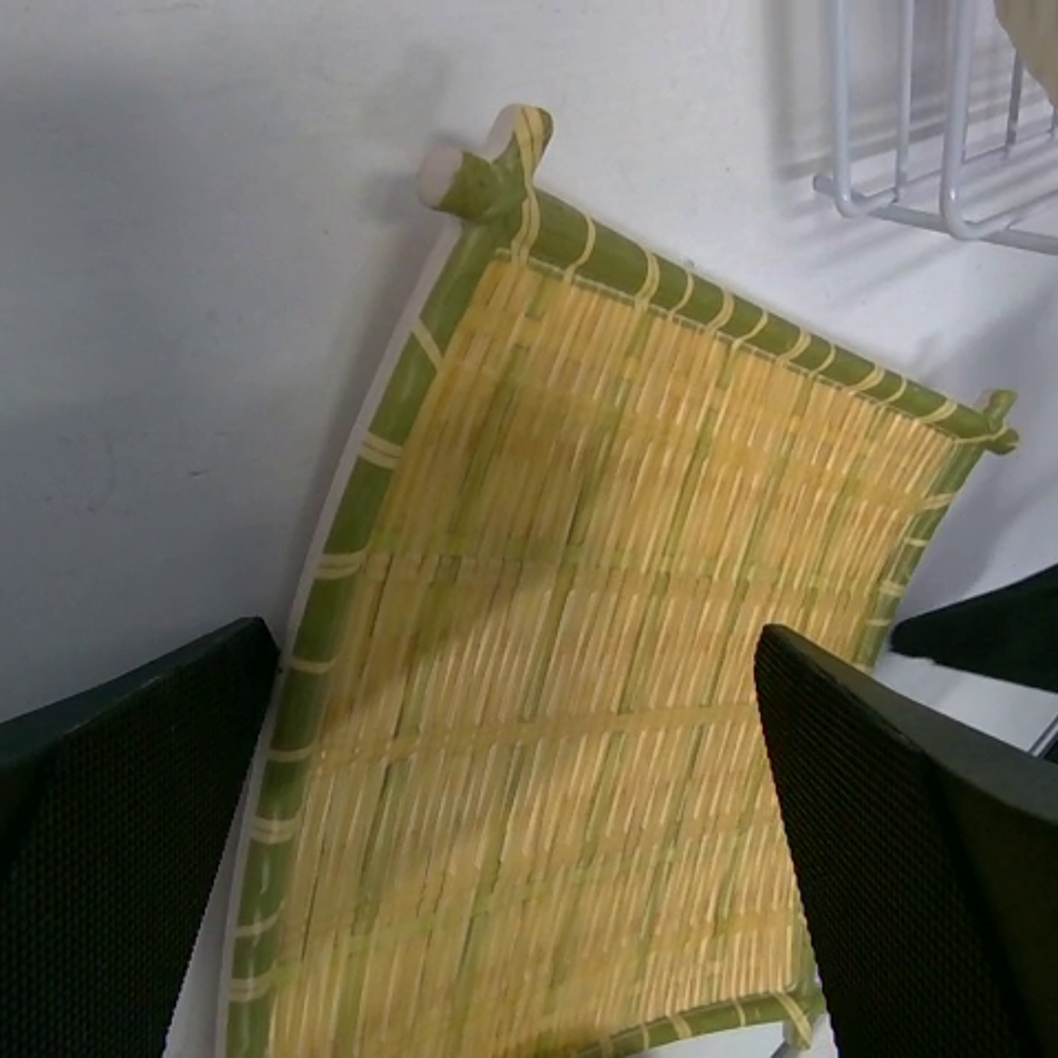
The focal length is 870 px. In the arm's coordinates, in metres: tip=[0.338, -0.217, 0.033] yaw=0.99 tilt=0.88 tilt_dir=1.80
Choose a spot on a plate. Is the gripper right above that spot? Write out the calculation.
Plate: at (512, 660)
Where the gripper would land: (444, 605)
Gap right in the image ~ 0.018 m
Gap up in the image ~ -0.017 m
Image right, in the arm's axes = (cos(yaw), sin(yaw)) = (cos(0.99), sin(0.99)) = (0.549, 0.836)
Image up, in the arm's axes = (-sin(yaw), cos(yaw)) = (-0.836, 0.549)
Move = gap right * image right + gap up * image up = 0.018 * (0.549, 0.836) + (-0.017) * (-0.836, 0.549) = (0.024, 0.006) m
Goal = tip + move = (0.338, -0.217) + (0.024, 0.006) = (0.362, -0.211) m
Length of the move = sqrt(0.024**2 + 0.006**2) = 0.025 m
Lined up (within 0.02 m)? 0.025 >= 0.02, so no
